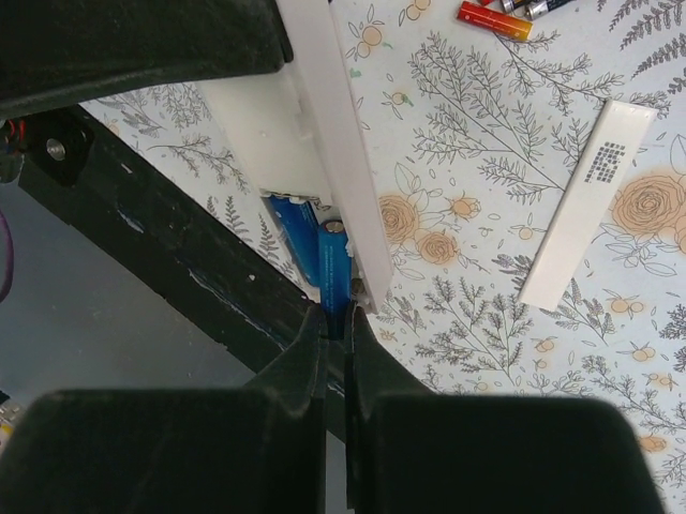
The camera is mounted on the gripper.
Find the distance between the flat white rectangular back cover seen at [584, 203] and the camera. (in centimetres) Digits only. 27.9
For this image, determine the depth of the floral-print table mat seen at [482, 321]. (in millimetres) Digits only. 344
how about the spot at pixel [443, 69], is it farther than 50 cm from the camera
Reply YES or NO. NO
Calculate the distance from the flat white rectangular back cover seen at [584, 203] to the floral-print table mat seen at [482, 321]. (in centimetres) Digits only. 11.9
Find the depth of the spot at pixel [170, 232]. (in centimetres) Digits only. 39.5
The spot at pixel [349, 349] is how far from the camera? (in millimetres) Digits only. 102
